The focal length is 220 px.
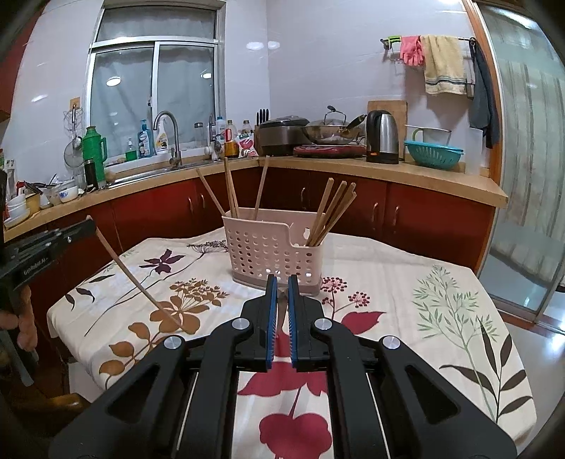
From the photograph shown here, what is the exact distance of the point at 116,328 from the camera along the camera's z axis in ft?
0.950

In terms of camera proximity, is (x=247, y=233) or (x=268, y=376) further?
(x=247, y=233)

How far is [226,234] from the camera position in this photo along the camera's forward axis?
41.0 cm

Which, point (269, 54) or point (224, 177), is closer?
point (224, 177)

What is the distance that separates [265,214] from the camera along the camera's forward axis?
1.393 feet

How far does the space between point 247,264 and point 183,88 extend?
1.662 m

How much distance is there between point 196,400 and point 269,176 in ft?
3.710

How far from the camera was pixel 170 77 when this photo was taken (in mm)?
1232

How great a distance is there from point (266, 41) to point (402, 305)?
2.219m

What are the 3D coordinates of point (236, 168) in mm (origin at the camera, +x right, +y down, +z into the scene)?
(-235, -300, 1070)

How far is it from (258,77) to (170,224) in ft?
4.853

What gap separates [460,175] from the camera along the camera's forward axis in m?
0.624

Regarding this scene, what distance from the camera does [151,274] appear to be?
466mm

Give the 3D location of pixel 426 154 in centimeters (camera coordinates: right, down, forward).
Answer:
(61.7, -31.4, 75.2)

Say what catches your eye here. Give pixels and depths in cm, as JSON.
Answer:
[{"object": "table", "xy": [441, 300], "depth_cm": 33.0}]

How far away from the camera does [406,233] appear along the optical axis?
658mm

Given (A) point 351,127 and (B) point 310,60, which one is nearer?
(A) point 351,127

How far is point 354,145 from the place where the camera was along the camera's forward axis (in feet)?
3.335
